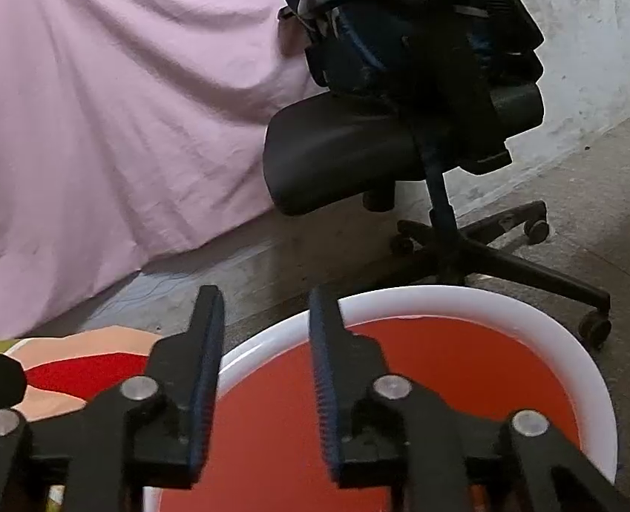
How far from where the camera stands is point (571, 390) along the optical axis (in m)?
0.21

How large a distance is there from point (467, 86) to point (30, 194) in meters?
0.97

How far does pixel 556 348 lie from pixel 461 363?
0.269 ft

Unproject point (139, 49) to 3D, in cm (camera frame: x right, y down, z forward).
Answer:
(-38.5, -45.1, 87.8)

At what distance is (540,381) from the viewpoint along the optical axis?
9.54 inches

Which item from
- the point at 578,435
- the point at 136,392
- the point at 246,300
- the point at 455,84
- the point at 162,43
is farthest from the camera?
the point at 246,300

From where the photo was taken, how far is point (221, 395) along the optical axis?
317mm

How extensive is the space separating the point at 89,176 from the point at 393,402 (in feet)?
3.50

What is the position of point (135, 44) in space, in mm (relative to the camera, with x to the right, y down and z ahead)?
(-393, -462, 871)

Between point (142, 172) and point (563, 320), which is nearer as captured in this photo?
point (563, 320)

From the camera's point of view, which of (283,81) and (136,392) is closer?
(136,392)

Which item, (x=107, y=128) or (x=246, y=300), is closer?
(x=107, y=128)

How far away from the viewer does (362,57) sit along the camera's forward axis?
541 millimetres

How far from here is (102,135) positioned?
0.94 metres

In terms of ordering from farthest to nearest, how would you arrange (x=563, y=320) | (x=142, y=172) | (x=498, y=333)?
(x=142, y=172)
(x=563, y=320)
(x=498, y=333)

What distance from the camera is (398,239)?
1.22 metres

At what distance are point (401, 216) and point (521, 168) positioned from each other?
43.8 centimetres

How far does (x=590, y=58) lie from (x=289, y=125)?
1113mm

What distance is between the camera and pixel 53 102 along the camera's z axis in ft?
2.88

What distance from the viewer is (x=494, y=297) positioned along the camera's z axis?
28.7 cm

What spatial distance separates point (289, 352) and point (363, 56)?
0.39 meters

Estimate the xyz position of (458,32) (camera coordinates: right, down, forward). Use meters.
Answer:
(0.169, -0.243, 0.450)

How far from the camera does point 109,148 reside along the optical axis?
95.7 cm
